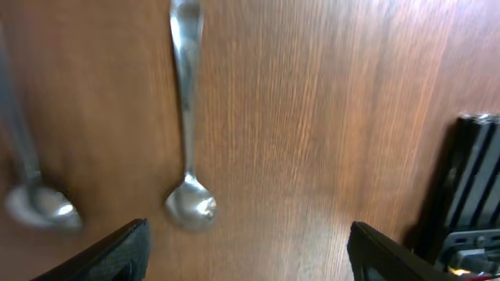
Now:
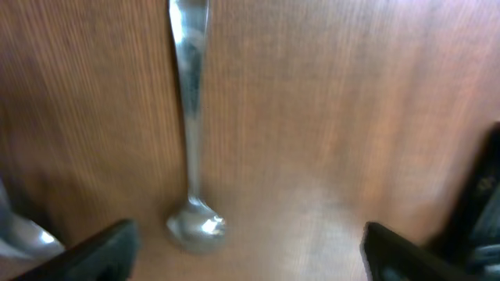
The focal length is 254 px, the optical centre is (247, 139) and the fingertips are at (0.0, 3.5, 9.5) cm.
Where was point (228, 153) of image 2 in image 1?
[219, 140]
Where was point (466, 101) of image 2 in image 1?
[427, 96]
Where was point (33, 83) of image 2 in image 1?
[62, 76]
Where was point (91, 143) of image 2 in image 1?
[106, 127]
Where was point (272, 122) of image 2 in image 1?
[256, 112]
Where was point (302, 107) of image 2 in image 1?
[282, 99]
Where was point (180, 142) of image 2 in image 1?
[179, 128]
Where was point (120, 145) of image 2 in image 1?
[129, 130]
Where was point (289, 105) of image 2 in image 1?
[270, 98]
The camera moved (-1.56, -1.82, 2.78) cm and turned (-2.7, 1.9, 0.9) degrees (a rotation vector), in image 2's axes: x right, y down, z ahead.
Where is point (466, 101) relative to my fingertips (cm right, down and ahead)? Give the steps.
Match in image 1: (427, 96)
Lens distortion: small
Corrected for the turn = (427, 96) rotated by (2.7, -1.9, -0.9) degrees = (415, 82)
Parallax in x = 415 - 466 = -51 px
Pixels from centre = 415 - 247 = 168 px
Depth = (focal length × move right - pixels from centre × move ahead) / parallax = (254 × (-1.56) - 168 × 2.78) / (-51) = (-396.24 - 467.04) / (-51) = -863.28 / (-51) = 16.9 cm
Right of the camera = (x - centre x) × depth / focal length = (466 - 247) × 16.9 / 254 = 14.6 cm
Down from the camera = (y - centre y) × depth / focal length = (101 - 139) × 16.9 / 254 = -2.5 cm
Offset = (right, down, depth) - fingertips = (14.6, -2.5, 16.9) - (0.0, 3.5, 9.5) = (14.6, -6.0, 7.4) cm
Between the fingers? no
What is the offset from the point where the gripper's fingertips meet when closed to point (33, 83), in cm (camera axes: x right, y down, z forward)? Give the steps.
Match in image 1: (62, 76)
Lens distortion: small
Corrected for the turn = (62, 76) rotated by (2.7, -1.9, -0.9) degrees = (45, 64)
Parallax in y = 64 - 83 = -19 px
Pixels from centre = 64 - 139 = -75 px
Depth = (focal length × move down - pixels from centre × move ahead) / parallax = (254 × (-1.82) - (-75) × 2.78) / (-19) = (-462.28 - (-208.5)) / (-19) = -253.78 / (-19) = 13.4 cm
Right of the camera = (x - centre x) × depth / focal length = (33 - 247) × 13.4 / 254 = -11.3 cm
Down from the camera = (y - centre y) × depth / focal length = (83 - 139) × 13.4 / 254 = -3.0 cm
Offset = (right, down, depth) - fingertips = (-11.3, -3.0, 13.4) - (0.0, 3.5, 9.5) = (-11.3, -6.5, 3.9) cm
Between the fingers? no
